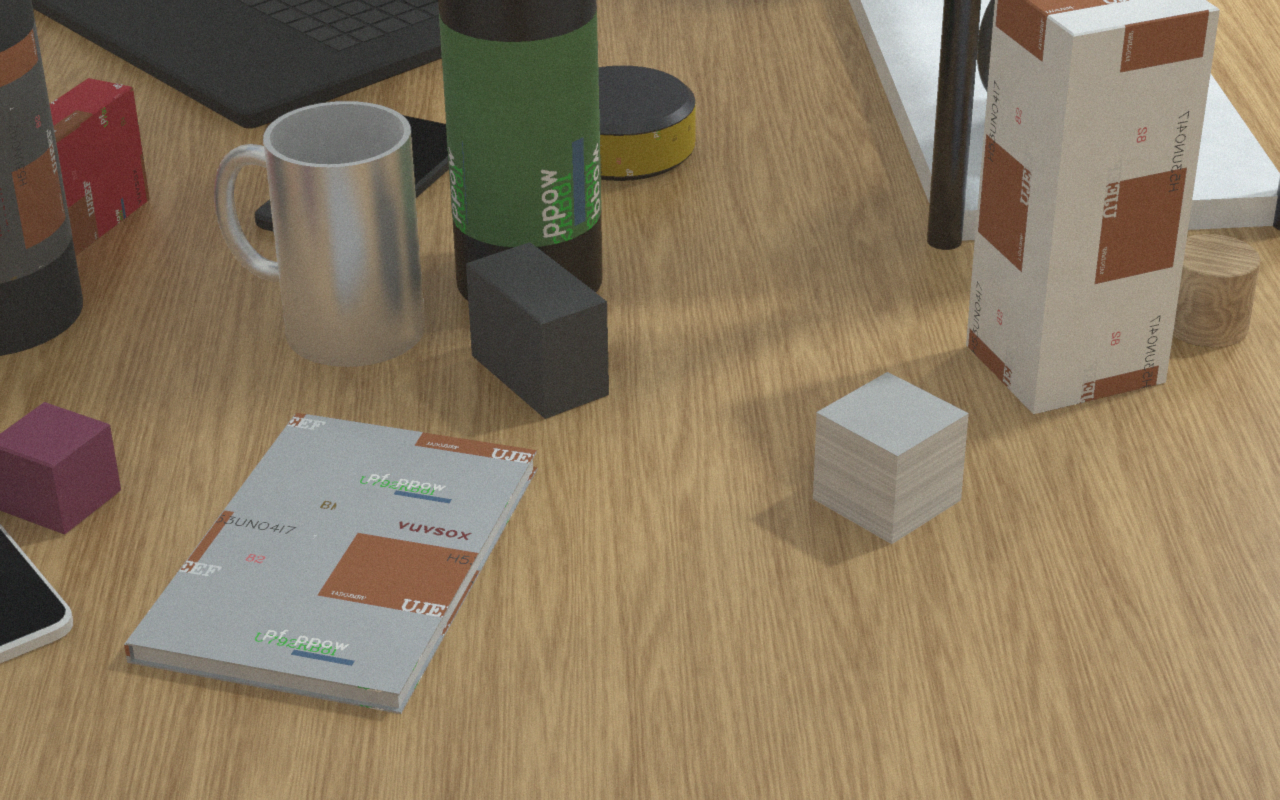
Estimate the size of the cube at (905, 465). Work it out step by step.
True size ~ 7.5 cm
Edges: (816, 419), (961, 494)
Size in the image = sqrt((961 - 816)**2 + (494 - 419)**2) = 163 px
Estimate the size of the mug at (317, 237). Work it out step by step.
True size ~ 12.5 cm
Edges: (308, 106), (327, 364)
Size in the image = sqrt((327 - 308)**2 + (364 - 106)**2) = 259 px
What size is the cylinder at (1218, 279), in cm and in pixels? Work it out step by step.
True size ~ 5.5 cm
Edges: (1209, 346), (1225, 236)
Size in the image = sqrt((1225 - 1209)**2 + (346 - 236)**2) = 111 px
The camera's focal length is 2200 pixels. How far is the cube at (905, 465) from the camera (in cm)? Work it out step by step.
Distance from the camera = focal length * true size / size in the image = 2200 * 7.5 / 163 = 101.2 cm
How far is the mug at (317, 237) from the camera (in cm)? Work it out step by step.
Distance from the camera = focal length * true size / size in the image = 2200 * 12.5 / 259 = 106.2 cm
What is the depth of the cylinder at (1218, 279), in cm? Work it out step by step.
Distance from the camera = focal length * true size / size in the image = 2200 * 5.5 / 111 = 109.0 cm
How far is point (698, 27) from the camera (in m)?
1.41
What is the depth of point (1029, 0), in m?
0.96
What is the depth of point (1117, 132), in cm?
96.3
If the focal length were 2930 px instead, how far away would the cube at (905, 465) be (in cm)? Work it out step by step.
Distance from the camera = focal length * true size / size in the image = 2930 * 7.5 / 163 = 134.8 cm
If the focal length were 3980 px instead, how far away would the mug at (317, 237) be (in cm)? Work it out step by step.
Distance from the camera = focal length * true size / size in the image = 3980 * 12.5 / 259 = 192.1 cm
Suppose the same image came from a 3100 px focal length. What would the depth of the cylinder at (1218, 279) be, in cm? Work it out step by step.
Distance from the camera = focal length * true size / size in the image = 3100 * 5.5 / 111 = 153.6 cm
